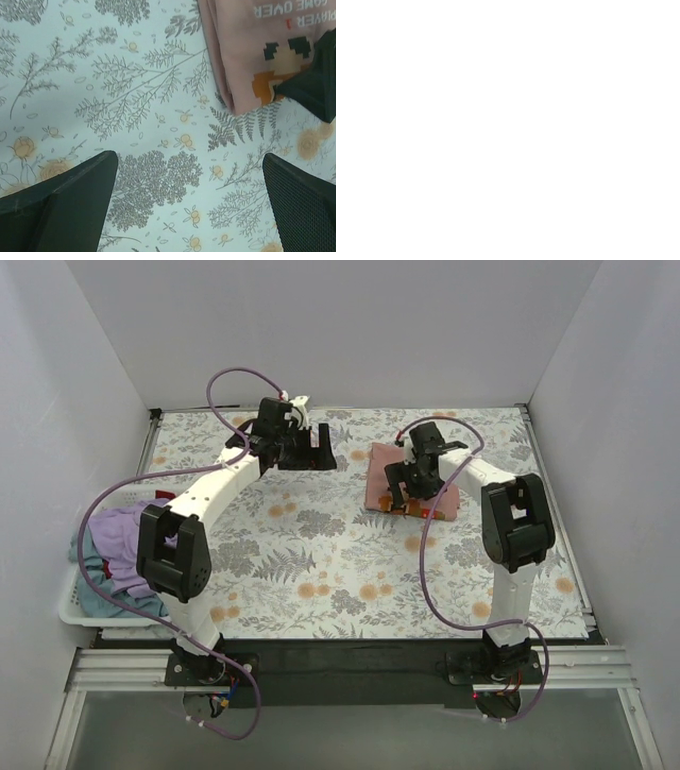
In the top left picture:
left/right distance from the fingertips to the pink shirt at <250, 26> 7.0 cm right to line up with the pink shirt at <250, 26>.
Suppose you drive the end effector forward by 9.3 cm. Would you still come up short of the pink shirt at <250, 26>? Yes.
